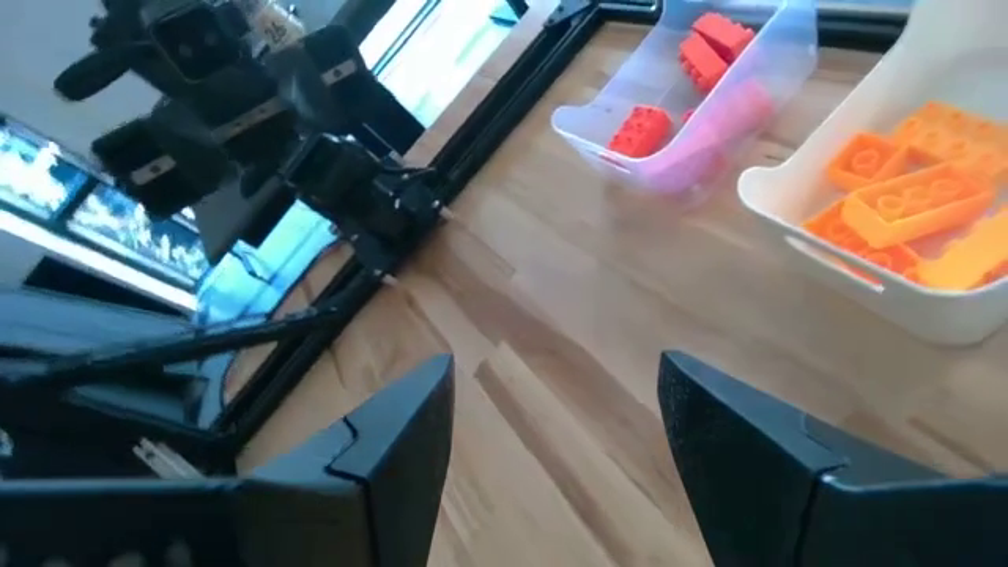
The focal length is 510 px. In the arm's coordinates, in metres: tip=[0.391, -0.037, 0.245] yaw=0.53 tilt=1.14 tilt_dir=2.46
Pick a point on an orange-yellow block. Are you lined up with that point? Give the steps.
Orange-yellow block: at (922, 203)
Spot straight below the gripper: (824, 553)
Error right in the image ≈ 0.115 m
Error up in the image ≈ 0.161 m
Image right, in the arm's axes = (cos(yaw), sin(yaw)) = (cos(0.53), sin(0.53)) = (0.863, 0.506)
Image up, in the arm's axes = (-sin(yaw), cos(yaw)) = (-0.506, 0.863)
Move = error right × image right + error up × image up = 0.115 × (0.863, 0.506) + 0.161 × (-0.506, 0.863) = (0.018, 0.197) m
Goal = tip + move = (0.391, -0.037) + (0.018, 0.197) = (0.409, 0.160) m
Distance to move = √(0.018² + 0.197²) = 0.198 m
Lined up (within 0.02 m)? 0.198 ≥ 0.02, so no
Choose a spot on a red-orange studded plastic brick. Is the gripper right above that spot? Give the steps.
Red-orange studded plastic brick: at (641, 136)
Spot straight below the gripper: (824, 553)
Error right in the image ≈ -0.028 m
Error up in the image ≈ 0.335 m
Image right, in the arm's axes = (cos(yaw), sin(yaw)) = (cos(0.53), sin(0.53)) = (0.863, 0.506)
Image up, in the arm's axes = (-sin(yaw), cos(yaw)) = (-0.506, 0.863)
Move = error right × image right + error up × image up = -0.028 × (0.863, 0.506) + 0.335 × (-0.506, 0.863) = (-0.194, 0.275) m
Goal = tip + move = (0.391, -0.037) + (-0.194, 0.275) = (0.197, 0.238) m
Distance to move = √((-0.194)² + 0.275²) = 0.337 m
Lined up (within 0.02 m)? 0.337 ≥ 0.02, so no
